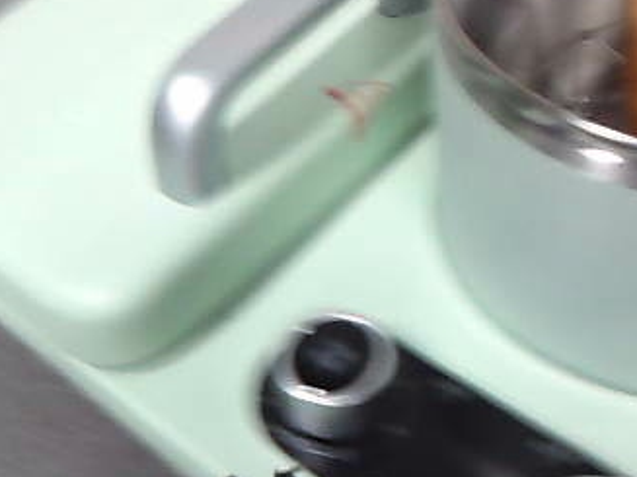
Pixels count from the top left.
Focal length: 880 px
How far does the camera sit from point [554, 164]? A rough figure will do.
22 centimeters.
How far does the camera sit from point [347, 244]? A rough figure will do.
31 centimeters.
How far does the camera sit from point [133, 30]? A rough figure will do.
35 centimeters.
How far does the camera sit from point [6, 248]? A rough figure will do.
28 centimeters.
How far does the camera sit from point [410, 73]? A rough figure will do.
32 centimeters.
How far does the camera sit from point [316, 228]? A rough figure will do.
31 centimeters.
